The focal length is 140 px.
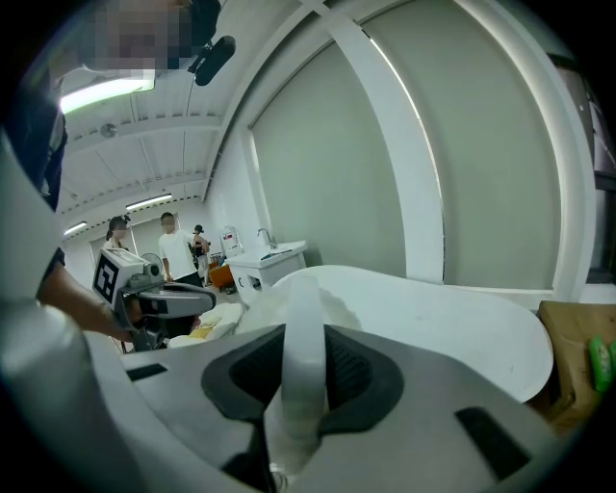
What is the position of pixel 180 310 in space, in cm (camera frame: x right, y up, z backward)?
(-16.3, -7.5, -14.2)

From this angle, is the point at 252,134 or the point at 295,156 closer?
the point at 295,156

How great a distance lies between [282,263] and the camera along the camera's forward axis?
1.119 meters

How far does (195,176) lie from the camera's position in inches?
104.10

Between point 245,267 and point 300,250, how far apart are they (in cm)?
48.9

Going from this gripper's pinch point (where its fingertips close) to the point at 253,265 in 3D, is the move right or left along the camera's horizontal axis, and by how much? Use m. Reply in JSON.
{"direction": "left", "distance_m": 0.397}

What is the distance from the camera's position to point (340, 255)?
1.214 m

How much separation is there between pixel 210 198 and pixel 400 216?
14.410 feet

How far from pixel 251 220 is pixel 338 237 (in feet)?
4.182

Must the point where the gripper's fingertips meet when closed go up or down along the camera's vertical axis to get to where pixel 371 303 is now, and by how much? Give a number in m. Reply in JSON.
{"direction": "down", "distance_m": 0.263}

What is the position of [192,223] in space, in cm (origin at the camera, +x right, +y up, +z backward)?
(-367.8, 86.3, -387.2)

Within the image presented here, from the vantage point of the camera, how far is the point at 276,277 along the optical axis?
3.602 feet

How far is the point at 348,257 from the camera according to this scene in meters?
1.160

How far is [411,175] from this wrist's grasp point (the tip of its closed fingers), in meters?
0.825

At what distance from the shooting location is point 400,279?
724 mm

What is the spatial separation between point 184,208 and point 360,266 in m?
5.218

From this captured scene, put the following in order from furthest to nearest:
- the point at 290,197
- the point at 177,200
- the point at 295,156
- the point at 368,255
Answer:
the point at 177,200 > the point at 290,197 > the point at 295,156 > the point at 368,255

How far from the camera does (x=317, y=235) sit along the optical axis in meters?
1.332

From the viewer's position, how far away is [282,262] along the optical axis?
111.8 centimetres

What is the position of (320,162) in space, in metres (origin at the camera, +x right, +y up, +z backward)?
(0.097, 0.715, -1.064)

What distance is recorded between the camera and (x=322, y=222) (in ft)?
4.079

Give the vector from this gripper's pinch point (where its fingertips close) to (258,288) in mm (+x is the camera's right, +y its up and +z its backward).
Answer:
(-441, -279, -1126)

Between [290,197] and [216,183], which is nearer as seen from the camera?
[290,197]

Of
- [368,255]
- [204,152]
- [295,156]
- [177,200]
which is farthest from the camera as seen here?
[177,200]

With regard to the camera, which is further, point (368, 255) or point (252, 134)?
point (252, 134)

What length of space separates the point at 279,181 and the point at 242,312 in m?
1.430

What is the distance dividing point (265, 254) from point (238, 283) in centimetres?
67.6
